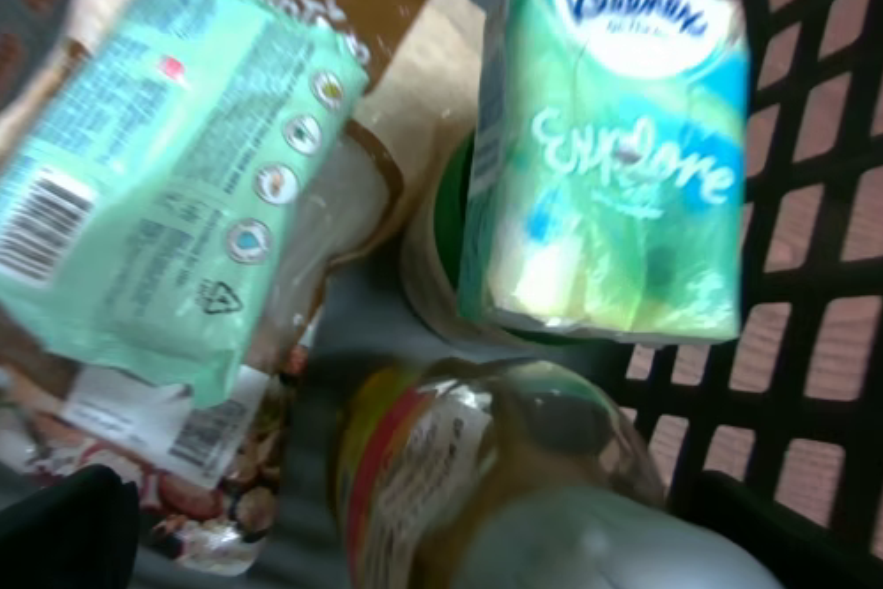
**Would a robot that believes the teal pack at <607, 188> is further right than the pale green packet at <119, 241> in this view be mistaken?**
no

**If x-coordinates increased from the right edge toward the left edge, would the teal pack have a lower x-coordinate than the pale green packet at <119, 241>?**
yes

